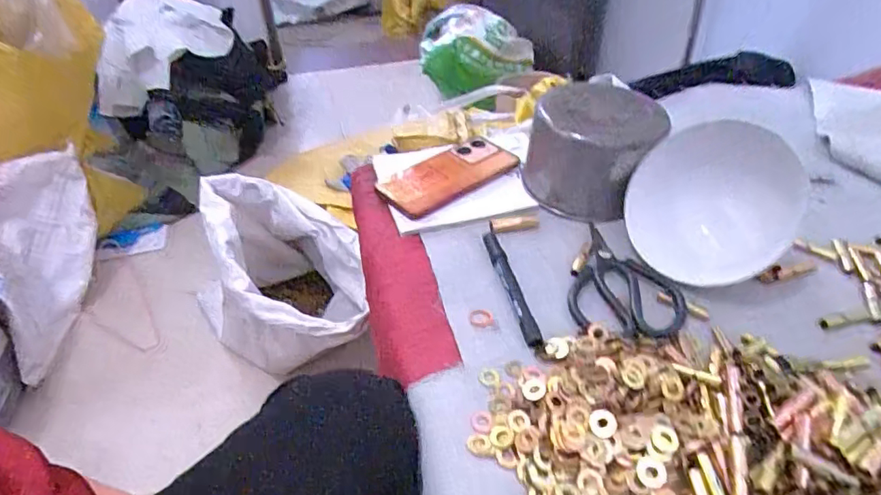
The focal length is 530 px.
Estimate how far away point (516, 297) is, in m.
0.476
